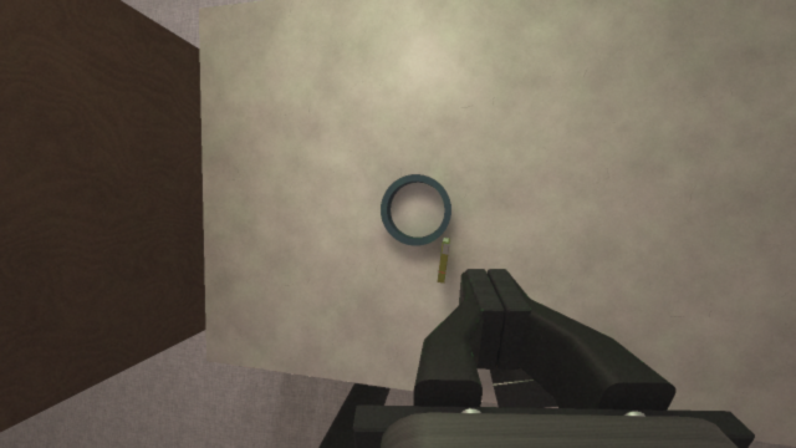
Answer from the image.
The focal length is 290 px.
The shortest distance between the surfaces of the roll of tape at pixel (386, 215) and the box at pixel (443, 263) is 0.2 in.
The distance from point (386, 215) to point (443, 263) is 4.0 in.
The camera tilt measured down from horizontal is 79 deg.
